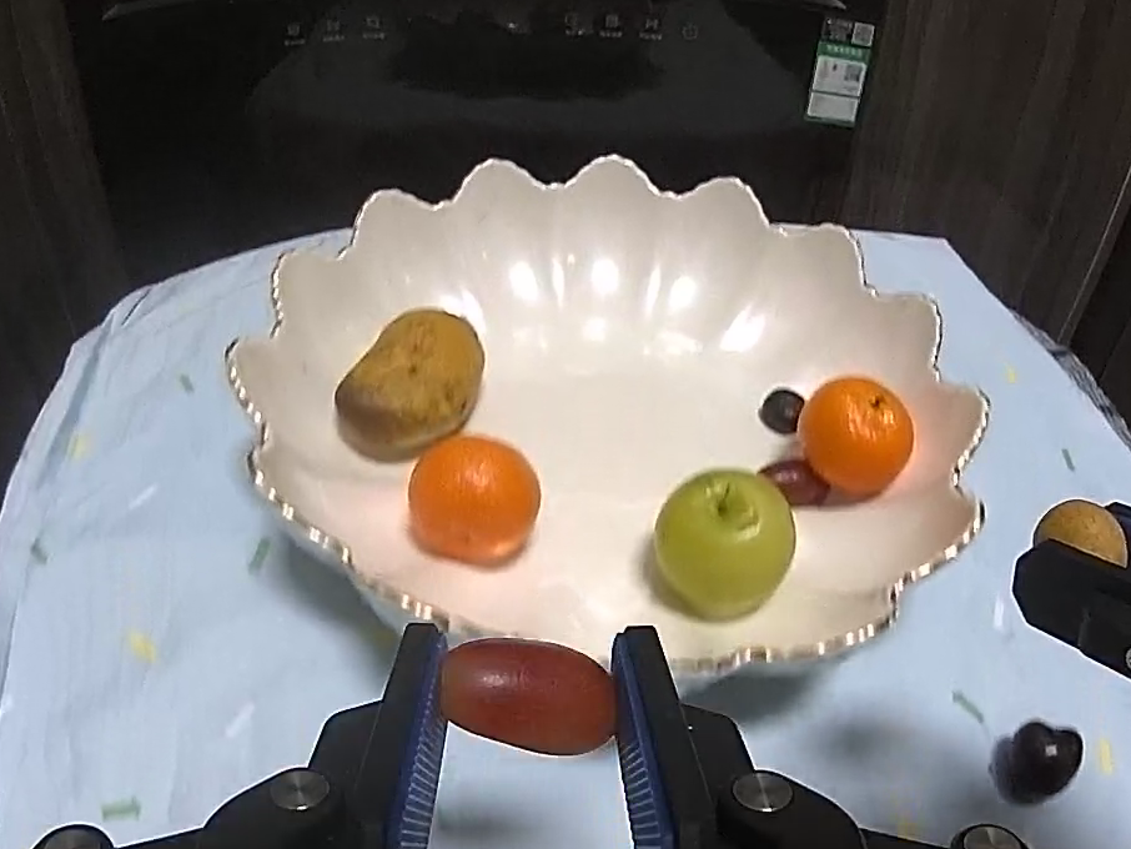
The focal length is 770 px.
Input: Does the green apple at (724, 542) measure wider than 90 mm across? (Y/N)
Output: N
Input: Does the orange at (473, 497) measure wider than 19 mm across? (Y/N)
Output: Y
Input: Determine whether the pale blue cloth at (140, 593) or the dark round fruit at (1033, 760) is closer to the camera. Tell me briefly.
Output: It's the dark round fruit.
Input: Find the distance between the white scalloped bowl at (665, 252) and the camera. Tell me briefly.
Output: Maybe 375 mm.
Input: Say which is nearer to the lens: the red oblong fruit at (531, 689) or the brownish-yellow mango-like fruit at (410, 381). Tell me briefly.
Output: It looks like the red oblong fruit is nearer.
